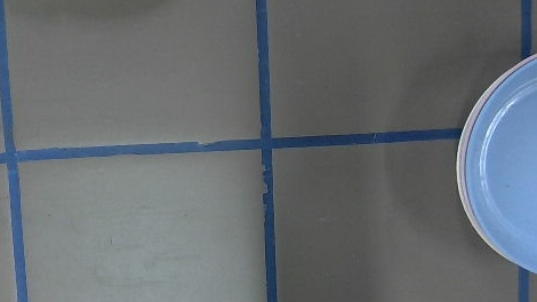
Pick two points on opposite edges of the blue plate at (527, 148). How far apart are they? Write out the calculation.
Real size ≈ 18.5 cm
Edges: (525, 62), (525, 268)
Size in pixels = 268 - 62 = 206 px
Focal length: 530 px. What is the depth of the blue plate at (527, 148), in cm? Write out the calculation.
Depth = focal length × real size / size in pixels = 530 × 18.5 / 206 = 47.6 cm
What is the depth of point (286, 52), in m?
0.486
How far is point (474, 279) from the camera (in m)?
0.504
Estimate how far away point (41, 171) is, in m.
0.499
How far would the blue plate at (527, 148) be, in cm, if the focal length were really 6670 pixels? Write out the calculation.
Depth = focal length × real size / size in pixels = 6670 × 18.5 / 206 = 599.0 cm
